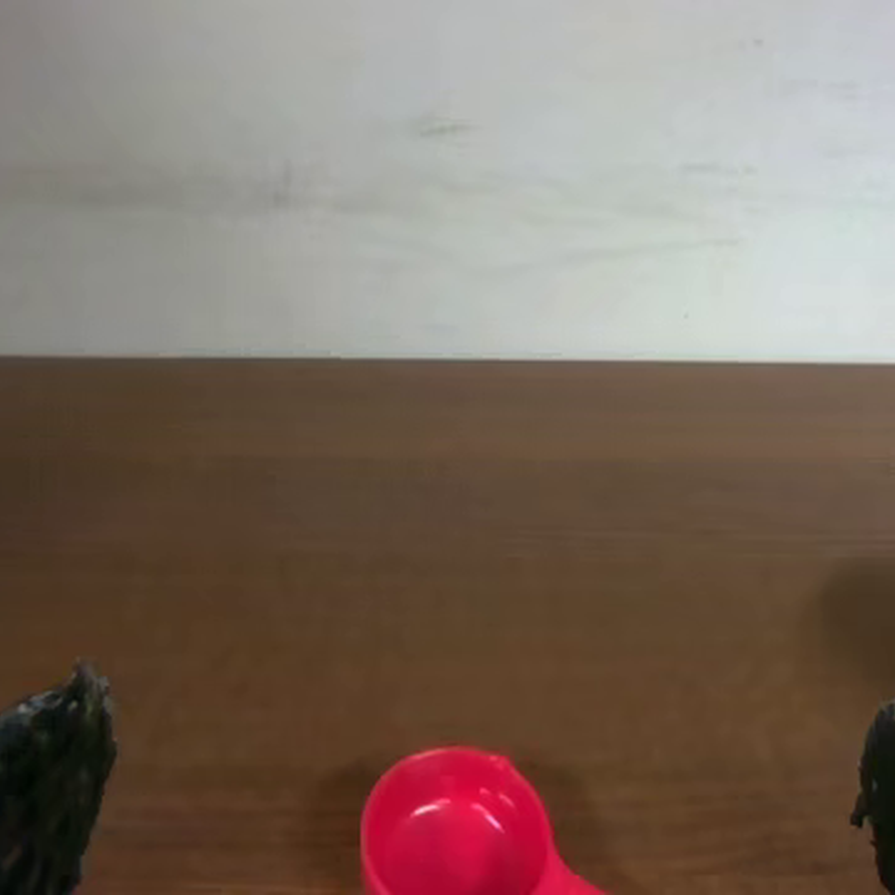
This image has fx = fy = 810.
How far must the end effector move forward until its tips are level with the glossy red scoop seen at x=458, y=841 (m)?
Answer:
Approximately 0.111 meters
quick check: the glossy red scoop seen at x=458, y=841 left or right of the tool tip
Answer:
Left
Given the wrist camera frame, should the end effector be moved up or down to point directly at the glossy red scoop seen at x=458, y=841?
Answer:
Down
